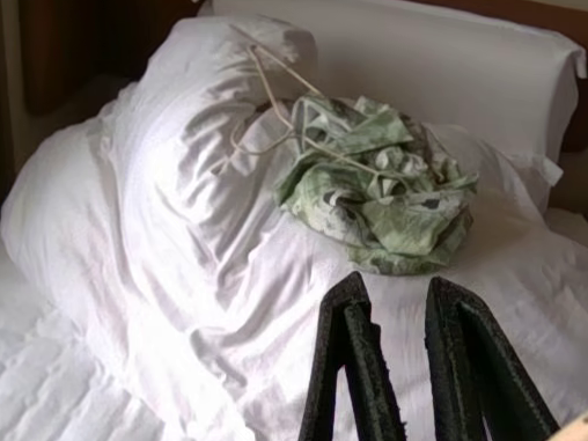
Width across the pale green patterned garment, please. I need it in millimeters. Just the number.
288
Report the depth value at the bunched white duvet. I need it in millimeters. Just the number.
986
